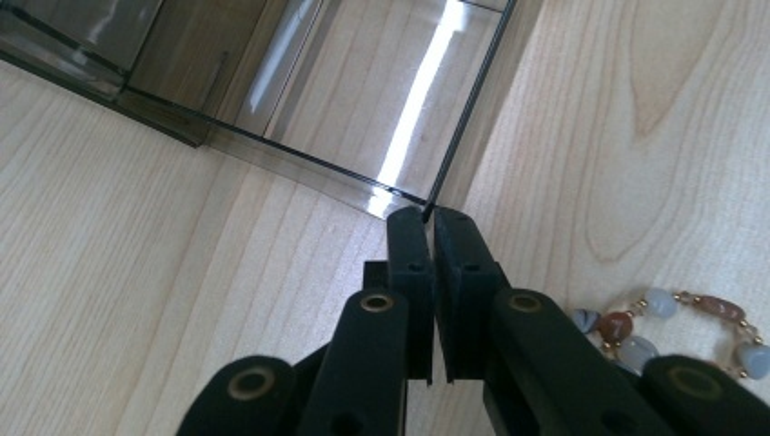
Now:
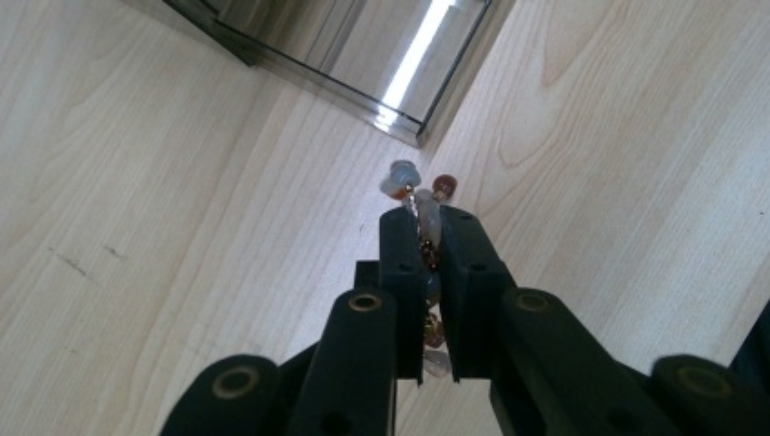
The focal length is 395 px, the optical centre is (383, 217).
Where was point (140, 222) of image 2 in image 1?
[42, 394]
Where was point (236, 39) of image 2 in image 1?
[167, 111]
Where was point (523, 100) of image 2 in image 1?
[612, 159]
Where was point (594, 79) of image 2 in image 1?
[716, 117]
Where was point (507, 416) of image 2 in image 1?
on the gripper
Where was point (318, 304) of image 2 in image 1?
out of view
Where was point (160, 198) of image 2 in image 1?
[73, 354]
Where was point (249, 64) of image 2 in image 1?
[195, 145]
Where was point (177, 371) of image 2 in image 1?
out of view
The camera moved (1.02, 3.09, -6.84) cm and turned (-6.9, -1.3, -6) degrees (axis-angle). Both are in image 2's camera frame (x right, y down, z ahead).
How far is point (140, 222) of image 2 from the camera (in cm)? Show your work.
Same point in image 1: (42, 394)
Lens distortion: small
With the camera's turn undone = (42, 394) rotated by (6.9, 1.3, 6) degrees = (57, 304)
Disparity in x = 57 - 140 = -83 px
Pixels from centre = 57 - 383 = -326 px
Depth = (focal length * move right - pixels from centre * move ahead) / disparity = (395 * 1.02 - (-326) * (-6.84)) / (-83) = (402.9 - 2229.84) / (-83) = -1826.94 / (-83) = 22.0 cm
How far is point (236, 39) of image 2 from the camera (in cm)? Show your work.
Same point in image 1: (167, 111)
Lens distortion: small
With the camera's turn undone = (167, 111) rotated by (6.9, 1.3, 6) degrees = (184, 37)
Disparity in x = 184 - 236 = -52 px
Pixels from centre = 184 - 383 = -199 px
Depth = (focal length * move right - pixels from centre * move ahead) / disparity = (395 * 1.02 - (-199) * (-6.84)) / (-52) = (402.9 - 1361.16) / (-52) = -958.26 / (-52) = 18.4 cm
